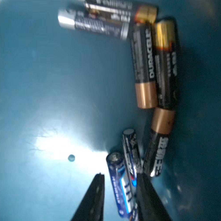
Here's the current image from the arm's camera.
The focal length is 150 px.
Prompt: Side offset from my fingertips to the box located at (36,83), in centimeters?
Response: 5 cm to the left

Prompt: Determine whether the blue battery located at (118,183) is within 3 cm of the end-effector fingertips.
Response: yep

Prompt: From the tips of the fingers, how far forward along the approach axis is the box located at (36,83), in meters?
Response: 0.03 m

